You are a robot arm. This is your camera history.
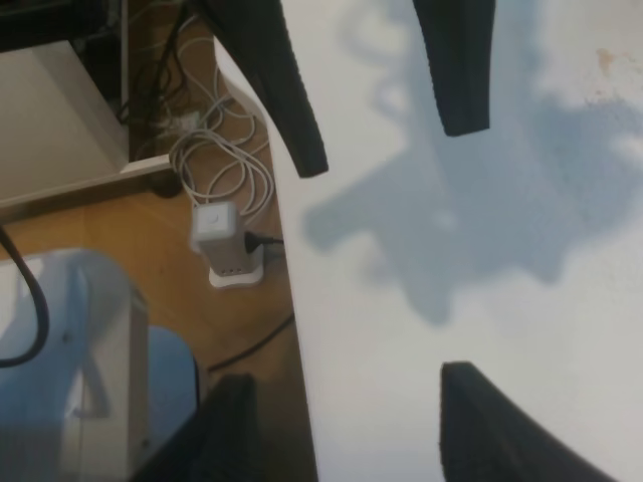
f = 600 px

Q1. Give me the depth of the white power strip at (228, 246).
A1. About 1.108 m

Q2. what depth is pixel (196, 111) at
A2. About 1.438 m

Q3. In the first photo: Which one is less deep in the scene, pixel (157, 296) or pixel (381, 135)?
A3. Pixel (381, 135)

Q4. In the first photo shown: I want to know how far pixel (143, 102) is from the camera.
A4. About 1.469 m

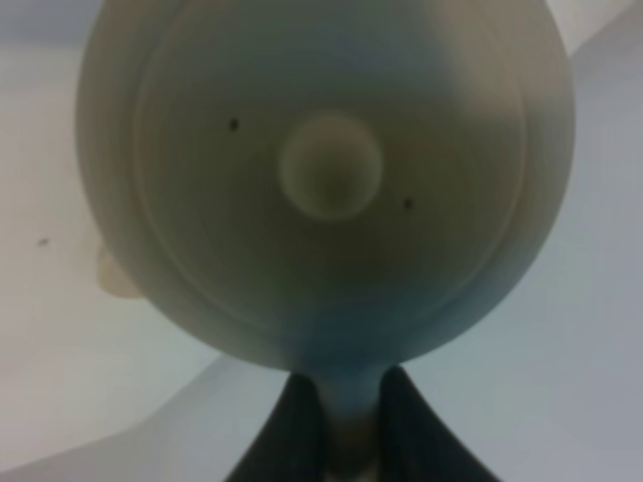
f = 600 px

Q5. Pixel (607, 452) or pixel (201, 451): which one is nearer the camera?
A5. Pixel (607, 452)

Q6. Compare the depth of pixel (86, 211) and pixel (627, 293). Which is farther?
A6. Pixel (627, 293)

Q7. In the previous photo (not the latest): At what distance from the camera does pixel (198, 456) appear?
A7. About 0.087 m

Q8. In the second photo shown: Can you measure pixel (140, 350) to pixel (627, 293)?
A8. About 0.368 m

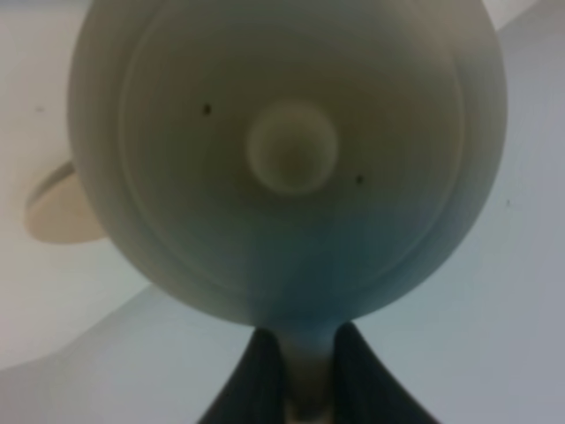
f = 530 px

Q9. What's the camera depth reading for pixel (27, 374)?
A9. About 0.725 m

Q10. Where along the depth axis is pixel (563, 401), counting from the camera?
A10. About 0.418 m

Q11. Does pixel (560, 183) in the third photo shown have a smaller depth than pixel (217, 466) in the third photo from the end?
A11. No

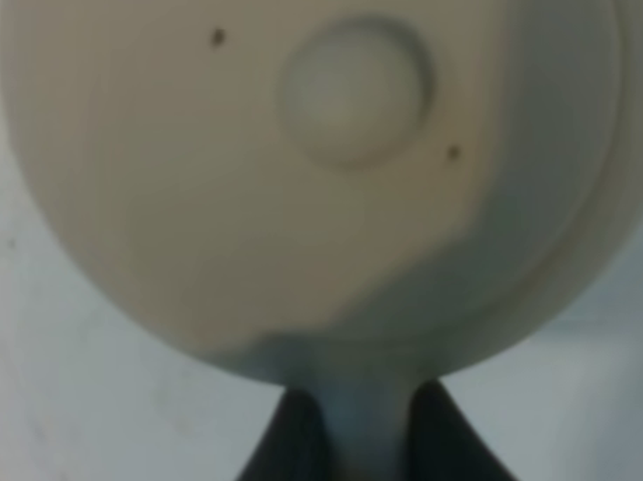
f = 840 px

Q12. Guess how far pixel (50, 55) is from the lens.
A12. About 0.155 m

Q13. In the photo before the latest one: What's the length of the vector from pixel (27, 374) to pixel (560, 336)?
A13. About 0.648 m

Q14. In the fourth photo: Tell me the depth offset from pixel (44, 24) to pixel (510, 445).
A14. About 0.062 m

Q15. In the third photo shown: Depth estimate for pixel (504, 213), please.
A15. About 0.413 m

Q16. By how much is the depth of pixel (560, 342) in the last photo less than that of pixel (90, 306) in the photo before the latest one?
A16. 0.377 m

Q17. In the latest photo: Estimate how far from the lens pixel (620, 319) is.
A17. About 0.208 m

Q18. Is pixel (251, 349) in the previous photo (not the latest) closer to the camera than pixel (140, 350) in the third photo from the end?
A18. Yes

